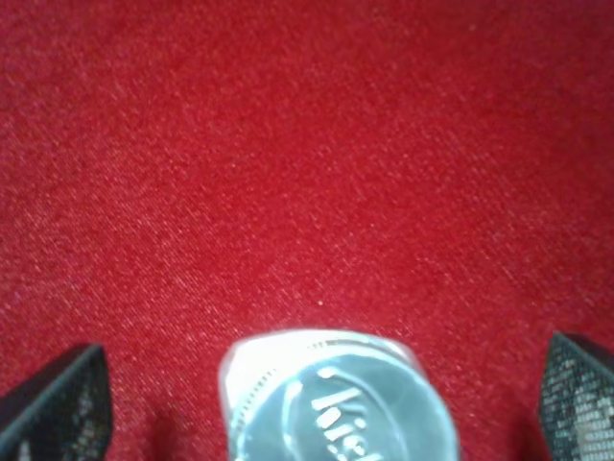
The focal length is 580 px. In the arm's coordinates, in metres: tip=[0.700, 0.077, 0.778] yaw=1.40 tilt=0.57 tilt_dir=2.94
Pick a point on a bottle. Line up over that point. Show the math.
Bottle: pixel (331, 398)
Going straight down, the gripper lands at: (321, 377)
Error right in the picture ≈ -0.001 m
Error up in the picture ≈ 0.000 m
Picture right, in the arm's axes = (cos(yaw), sin(yaw)) = (cos(1.40), sin(1.40)) = (0.170, 0.985)
Picture up, in the arm's axes = (-sin(yaw), cos(yaw)) = (-0.985, 0.170)
Move = error right × picture right + error up × picture up = -0.001 × (0.170, 0.985) + 0.000 × (-0.985, 0.170) = (0.000, -0.001) m
New position = tip + move = (0.700, 0.077) + (0.000, -0.001) = (0.700, 0.076) m
Length of the move = √(0.000² + (-0.001)²) = 0.001 m
Lined up before the move (within 0.02 m)? 0.001 < 0.02, so yes
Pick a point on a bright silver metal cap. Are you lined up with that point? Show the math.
Bright silver metal cap: pixel (355, 423)
Going straight down, the gripper lands at: (321, 377)
Error right in the picture ≈ 0.003 m
Error up in the picture ≈ -0.004 m
Picture right, in the arm's axes = (cos(yaw), sin(yaw)) = (cos(1.40), sin(1.40)) = (0.170, 0.985)
Picture up, in the arm's axes = (-sin(yaw), cos(yaw)) = (-0.985, 0.170)
Move = error right × picture right + error up × picture up = 0.003 × (0.170, 0.985) + (-0.004) × (-0.985, 0.170) = (0.004, 0.002) m
New position = tip + move = (0.700, 0.077) + (0.004, 0.002) = (0.704, 0.079) m
Length of the move = √(0.004² + 0.002²) = 0.004 m
Lined up (within 0.02 m)? 0.004 < 0.02, so yes
